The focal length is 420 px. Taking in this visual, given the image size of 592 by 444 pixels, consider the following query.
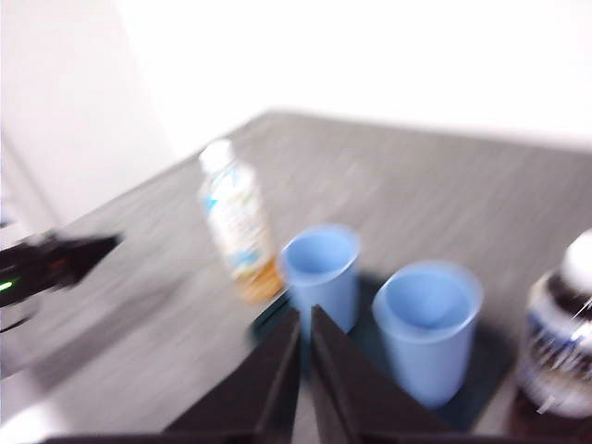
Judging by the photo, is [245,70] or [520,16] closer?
[520,16]

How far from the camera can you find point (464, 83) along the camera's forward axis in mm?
757

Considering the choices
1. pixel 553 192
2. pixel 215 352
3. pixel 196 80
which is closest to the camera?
pixel 215 352

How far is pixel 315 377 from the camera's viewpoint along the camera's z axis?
0.111m

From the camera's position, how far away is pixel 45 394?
49.7 centimetres

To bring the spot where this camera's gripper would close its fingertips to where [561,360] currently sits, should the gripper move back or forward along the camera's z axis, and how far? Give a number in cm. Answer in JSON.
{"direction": "forward", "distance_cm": 13.9}

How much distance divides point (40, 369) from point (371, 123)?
0.742 meters

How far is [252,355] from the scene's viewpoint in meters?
0.092

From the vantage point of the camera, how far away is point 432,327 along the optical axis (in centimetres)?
41.7

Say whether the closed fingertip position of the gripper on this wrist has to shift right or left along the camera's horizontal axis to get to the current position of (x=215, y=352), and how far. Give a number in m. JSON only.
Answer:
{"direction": "left", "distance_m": 0.105}

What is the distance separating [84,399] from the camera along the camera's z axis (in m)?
0.481

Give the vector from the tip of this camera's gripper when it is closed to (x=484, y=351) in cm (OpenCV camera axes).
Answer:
(18.4, 10.4, 30.6)

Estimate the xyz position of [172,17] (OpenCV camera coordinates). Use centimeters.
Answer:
(-36.7, -57.3, 117.8)

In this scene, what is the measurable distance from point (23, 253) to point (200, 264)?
0.777 ft

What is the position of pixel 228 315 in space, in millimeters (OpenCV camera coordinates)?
(-98, 124, 542)

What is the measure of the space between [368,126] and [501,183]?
34.3 cm

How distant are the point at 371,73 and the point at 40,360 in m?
0.762

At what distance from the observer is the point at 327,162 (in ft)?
2.701

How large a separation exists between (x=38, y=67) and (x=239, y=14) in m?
0.624

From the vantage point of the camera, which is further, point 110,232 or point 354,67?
point 354,67

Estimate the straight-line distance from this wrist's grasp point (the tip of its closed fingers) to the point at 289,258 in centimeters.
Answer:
33.6

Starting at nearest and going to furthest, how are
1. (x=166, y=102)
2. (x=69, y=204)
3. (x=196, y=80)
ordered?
1. (x=196, y=80)
2. (x=69, y=204)
3. (x=166, y=102)

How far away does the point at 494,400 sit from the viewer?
1.283 ft

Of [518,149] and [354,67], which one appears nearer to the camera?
[518,149]

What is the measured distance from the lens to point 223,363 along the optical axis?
48.2 centimetres

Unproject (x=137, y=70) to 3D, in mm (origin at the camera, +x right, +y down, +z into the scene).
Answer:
(-547, -494, 1381)

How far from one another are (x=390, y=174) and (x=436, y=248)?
0.687ft
